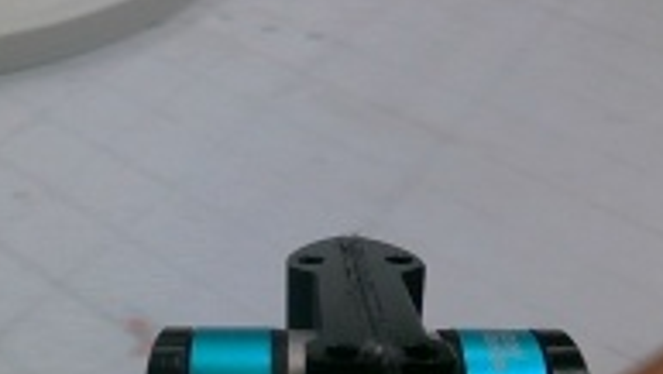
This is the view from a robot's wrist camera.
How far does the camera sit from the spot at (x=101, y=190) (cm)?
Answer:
about 18.5 cm
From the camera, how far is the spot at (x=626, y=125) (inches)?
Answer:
about 8.6 in
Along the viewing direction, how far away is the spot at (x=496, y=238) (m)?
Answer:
about 0.184 m
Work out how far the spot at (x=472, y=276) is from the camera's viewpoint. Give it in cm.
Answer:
about 17.4 cm
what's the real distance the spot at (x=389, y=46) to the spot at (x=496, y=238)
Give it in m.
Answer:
about 0.081 m
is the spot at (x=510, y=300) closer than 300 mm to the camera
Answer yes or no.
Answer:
yes
